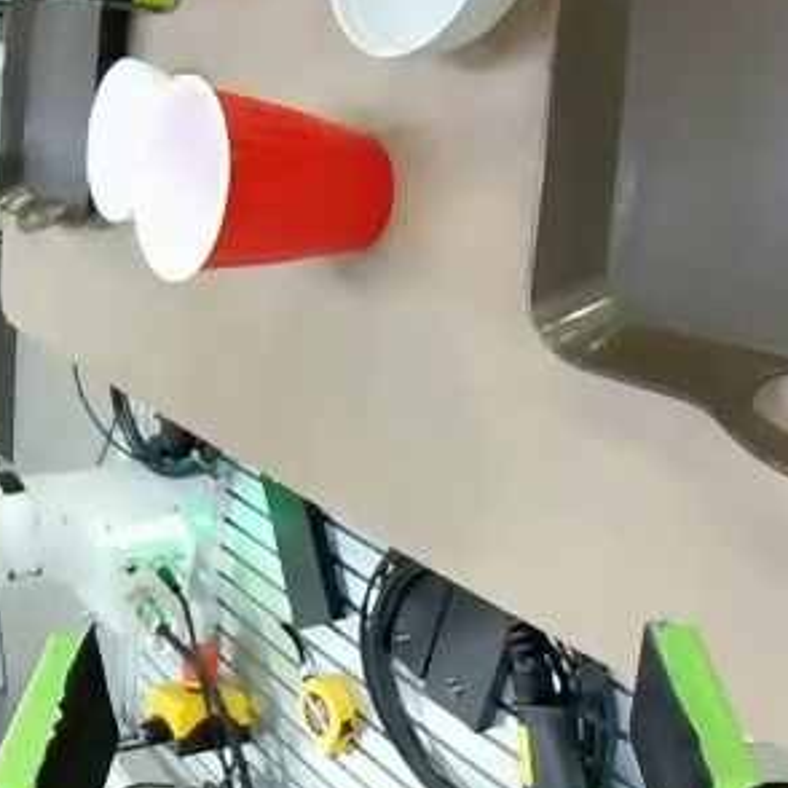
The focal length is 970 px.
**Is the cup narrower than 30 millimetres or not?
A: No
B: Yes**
A

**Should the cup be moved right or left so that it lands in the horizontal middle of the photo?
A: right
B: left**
A

